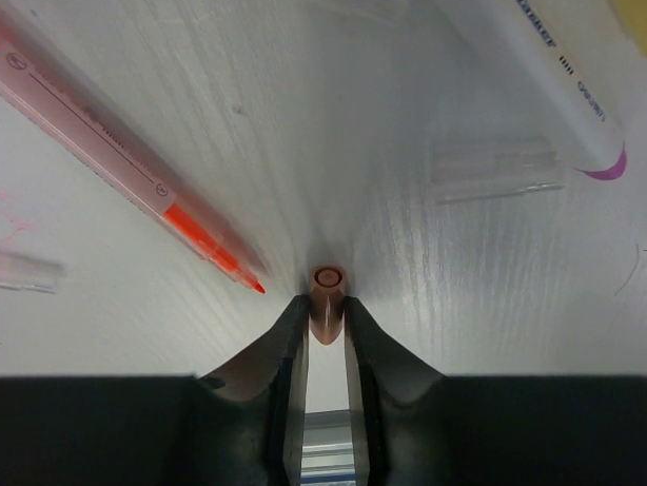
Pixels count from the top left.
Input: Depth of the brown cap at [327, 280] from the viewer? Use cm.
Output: 13.9 cm from the camera.
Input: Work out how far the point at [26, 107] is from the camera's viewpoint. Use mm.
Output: Around 95 mm.
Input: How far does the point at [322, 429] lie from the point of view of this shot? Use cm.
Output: Depth: 25.3 cm.
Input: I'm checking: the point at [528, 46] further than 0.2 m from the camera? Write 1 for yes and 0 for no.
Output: 0
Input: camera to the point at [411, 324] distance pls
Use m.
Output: Close to 0.164 m.
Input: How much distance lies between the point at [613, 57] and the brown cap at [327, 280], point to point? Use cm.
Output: My estimate is 9.6 cm.
